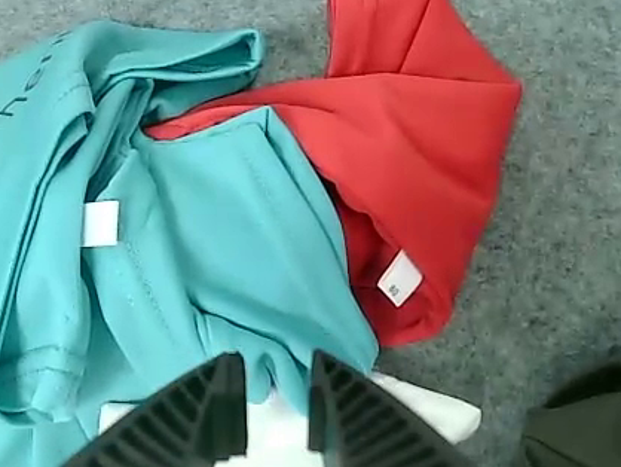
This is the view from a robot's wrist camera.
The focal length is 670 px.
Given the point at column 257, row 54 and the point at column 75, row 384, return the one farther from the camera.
the point at column 257, row 54

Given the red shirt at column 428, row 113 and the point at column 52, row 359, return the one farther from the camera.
the red shirt at column 428, row 113

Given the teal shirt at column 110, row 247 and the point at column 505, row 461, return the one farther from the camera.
the point at column 505, row 461

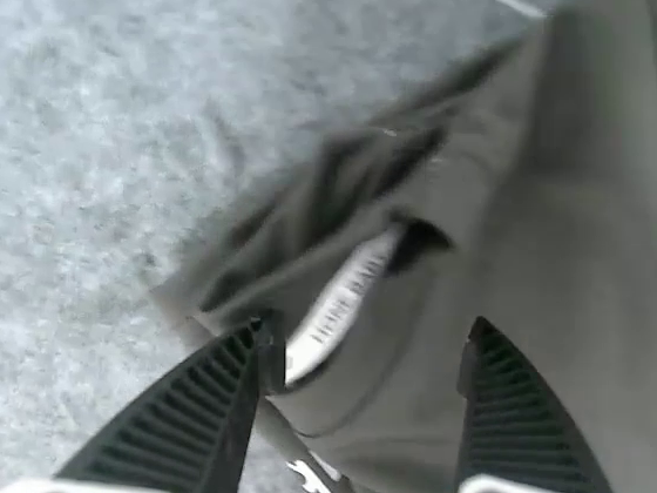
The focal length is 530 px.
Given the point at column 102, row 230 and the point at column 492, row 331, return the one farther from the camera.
the point at column 102, row 230

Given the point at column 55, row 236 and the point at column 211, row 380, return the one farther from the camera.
the point at column 55, row 236

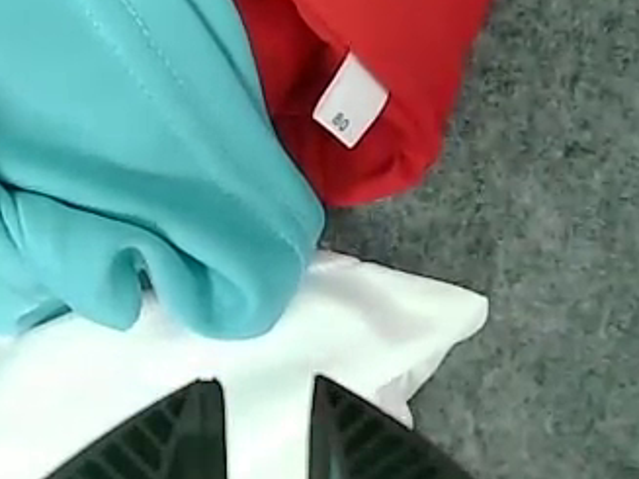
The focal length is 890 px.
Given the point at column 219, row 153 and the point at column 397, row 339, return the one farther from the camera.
the point at column 397, row 339

